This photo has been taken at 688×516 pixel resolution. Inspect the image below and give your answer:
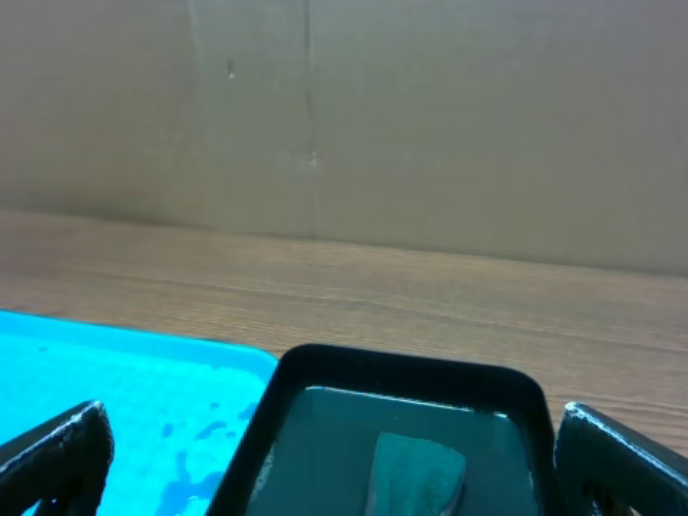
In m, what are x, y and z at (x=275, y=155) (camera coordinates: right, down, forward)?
(-0.090, -0.136, 0.615)

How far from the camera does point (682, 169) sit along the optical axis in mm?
521

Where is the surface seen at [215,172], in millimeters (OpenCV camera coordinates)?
(-179, -119, 646)

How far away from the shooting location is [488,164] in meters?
0.56

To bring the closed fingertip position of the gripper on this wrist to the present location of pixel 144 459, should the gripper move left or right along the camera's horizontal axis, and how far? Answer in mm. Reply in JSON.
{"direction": "left", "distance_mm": 129}

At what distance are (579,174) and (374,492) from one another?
45.0 cm

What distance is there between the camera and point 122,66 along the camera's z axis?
0.61 metres

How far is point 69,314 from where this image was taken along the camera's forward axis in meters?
0.47

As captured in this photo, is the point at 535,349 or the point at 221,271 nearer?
the point at 535,349

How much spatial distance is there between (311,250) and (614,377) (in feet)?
1.22

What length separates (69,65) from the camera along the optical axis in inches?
24.52

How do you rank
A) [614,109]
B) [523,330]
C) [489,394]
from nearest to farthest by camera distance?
[489,394]
[523,330]
[614,109]

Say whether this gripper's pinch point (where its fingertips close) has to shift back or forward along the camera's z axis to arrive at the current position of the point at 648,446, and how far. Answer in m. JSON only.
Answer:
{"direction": "back", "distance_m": 0.021}

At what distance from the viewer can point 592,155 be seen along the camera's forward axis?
21.02 inches

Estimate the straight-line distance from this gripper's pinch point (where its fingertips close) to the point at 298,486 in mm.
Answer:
222

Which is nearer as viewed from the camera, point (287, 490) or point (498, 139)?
point (287, 490)

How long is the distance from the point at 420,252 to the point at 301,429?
0.34 metres

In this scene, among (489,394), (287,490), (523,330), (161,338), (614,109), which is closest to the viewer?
(287,490)

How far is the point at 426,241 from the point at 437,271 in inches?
2.77

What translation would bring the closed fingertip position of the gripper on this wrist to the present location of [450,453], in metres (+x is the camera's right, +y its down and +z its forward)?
(0.066, 0.082, 0.183)

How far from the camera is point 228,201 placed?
2.176ft

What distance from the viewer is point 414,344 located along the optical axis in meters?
0.43

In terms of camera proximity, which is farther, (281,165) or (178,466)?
(281,165)

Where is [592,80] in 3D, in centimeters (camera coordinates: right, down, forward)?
(26.6, -18.9, 50.0)

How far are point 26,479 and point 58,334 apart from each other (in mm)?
421

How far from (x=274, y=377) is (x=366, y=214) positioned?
13.26 inches

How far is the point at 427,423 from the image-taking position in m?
0.34
